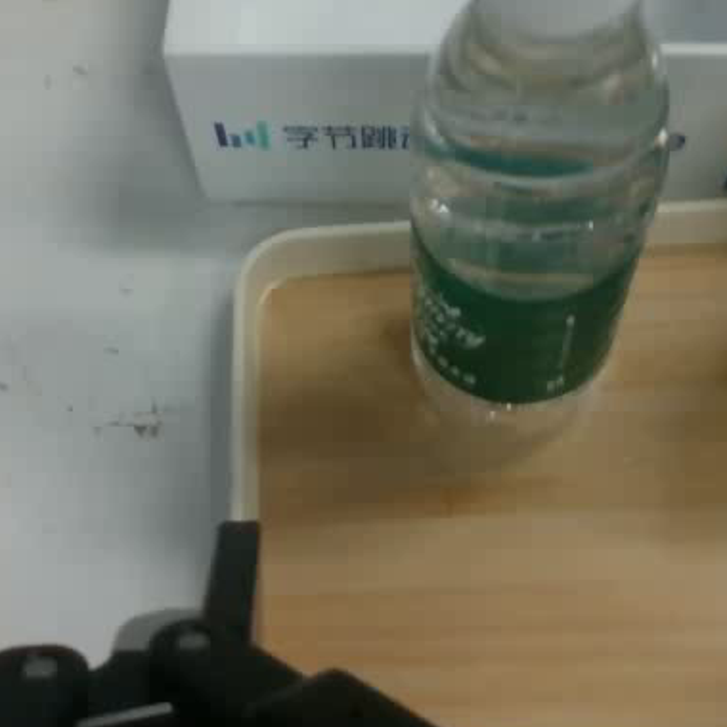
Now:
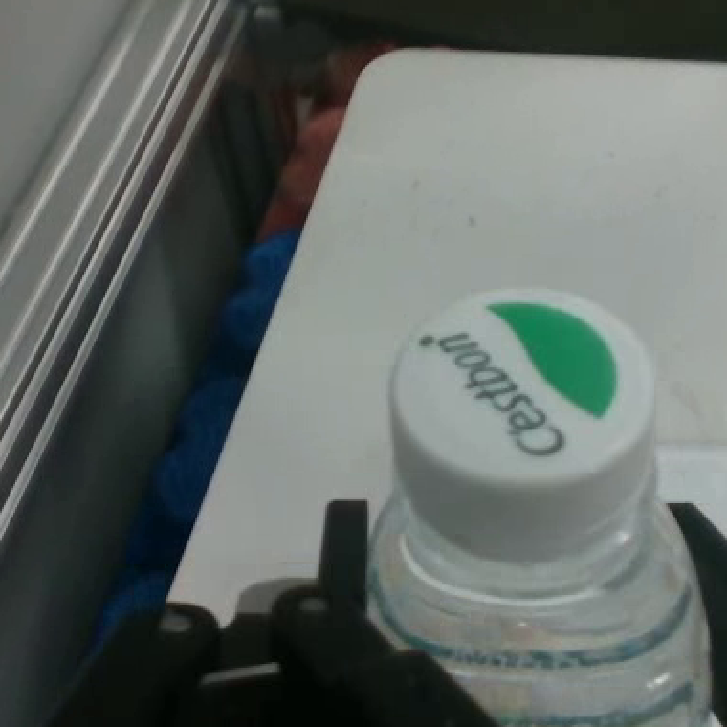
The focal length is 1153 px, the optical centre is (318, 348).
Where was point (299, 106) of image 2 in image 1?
out of view
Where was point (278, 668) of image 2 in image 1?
on the gripper
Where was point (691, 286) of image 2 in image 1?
out of view
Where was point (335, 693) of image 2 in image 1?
on the gripper
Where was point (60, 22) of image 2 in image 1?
out of view
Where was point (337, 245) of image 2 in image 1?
out of view
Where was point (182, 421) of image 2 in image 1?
out of view
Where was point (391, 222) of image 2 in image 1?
out of view
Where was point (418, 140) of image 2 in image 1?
out of view
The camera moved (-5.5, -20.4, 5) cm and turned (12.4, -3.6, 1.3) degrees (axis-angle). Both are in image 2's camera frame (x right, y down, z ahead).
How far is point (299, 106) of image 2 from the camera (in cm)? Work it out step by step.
In image 1: out of view, so can't triangulate
Depth by eye ≈ 103.9 cm
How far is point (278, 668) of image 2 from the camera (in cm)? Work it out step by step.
In image 1: it moves with the camera, so can't triangulate
Depth by eye ≈ 13.2 cm
